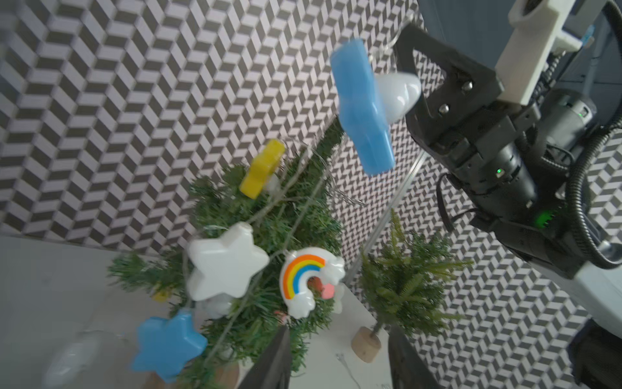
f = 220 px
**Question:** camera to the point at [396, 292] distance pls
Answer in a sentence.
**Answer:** The distance between the lens and the point at [396, 292] is 54.4 cm.

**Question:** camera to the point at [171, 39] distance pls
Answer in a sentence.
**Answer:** The distance between the lens and the point at [171, 39] is 39.6 cm.

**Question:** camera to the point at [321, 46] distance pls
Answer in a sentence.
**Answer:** The distance between the lens and the point at [321, 46] is 55.8 cm.

